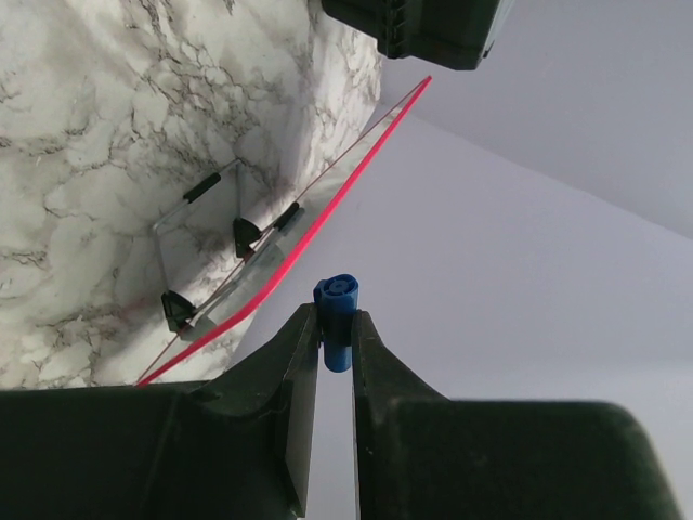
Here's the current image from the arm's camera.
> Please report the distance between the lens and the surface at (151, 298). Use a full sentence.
From the viewpoint of this photo, the surface at (151, 298) is 0.478 meters away.
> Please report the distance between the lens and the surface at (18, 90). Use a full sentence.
From the viewpoint of this photo, the surface at (18, 90) is 0.245 meters away.
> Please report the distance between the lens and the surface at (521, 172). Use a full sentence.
From the viewpoint of this photo, the surface at (521, 172) is 0.937 meters away.
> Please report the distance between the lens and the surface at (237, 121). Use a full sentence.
From the viewpoint of this photo, the surface at (237, 121) is 0.475 meters away.
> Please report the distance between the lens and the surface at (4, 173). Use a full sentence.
From the viewpoint of this photo, the surface at (4, 173) is 0.259 meters away.
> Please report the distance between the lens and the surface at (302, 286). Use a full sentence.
From the viewpoint of this photo, the surface at (302, 286) is 0.911 meters away.
